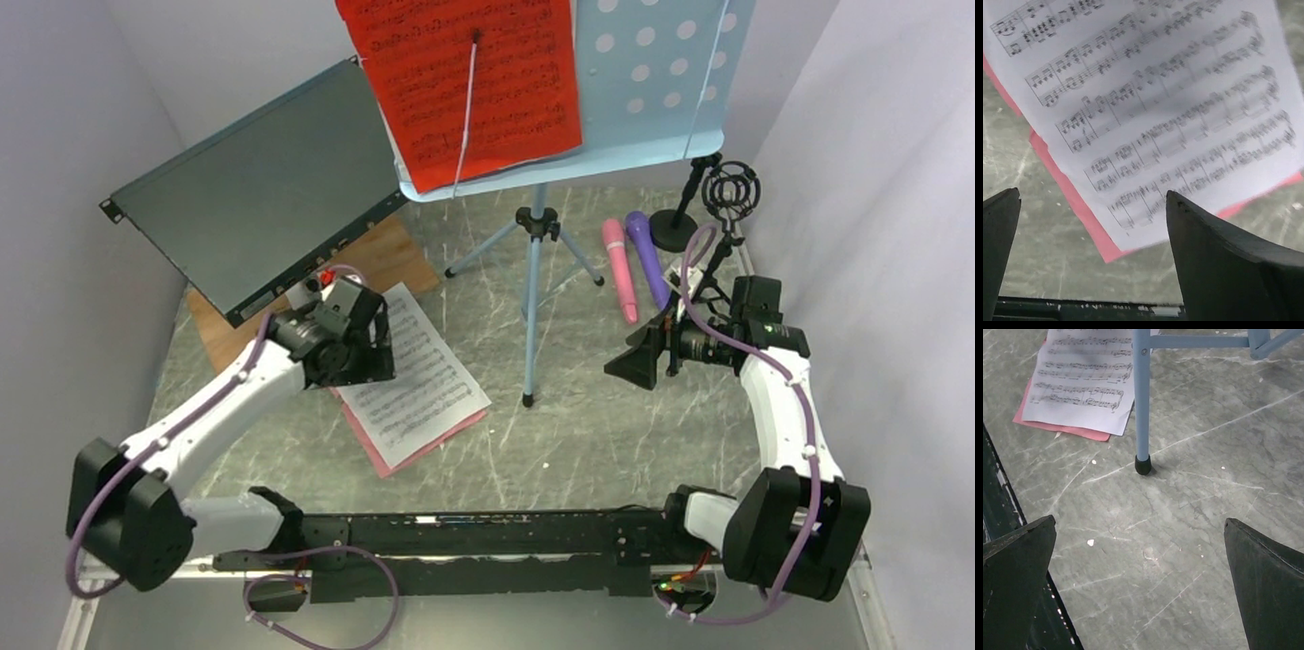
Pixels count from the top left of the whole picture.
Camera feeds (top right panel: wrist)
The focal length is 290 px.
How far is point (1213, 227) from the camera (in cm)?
9.5
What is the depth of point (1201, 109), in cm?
24.4
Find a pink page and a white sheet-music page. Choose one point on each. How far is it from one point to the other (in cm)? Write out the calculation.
Pink page: at (1099, 235), depth: about 28.5 cm
White sheet-music page: at (1155, 101), depth: about 24.0 cm
Offset across the image: about 13.2 cm
Depth offset = 28.5 - 24.0 = 4.5 cm
Straight-line distance = sqrt(offset across the image^2 + depth offset^2) = sqrt(13.2^2 + 4.5^2) = 13.9 cm
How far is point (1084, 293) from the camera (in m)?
0.31
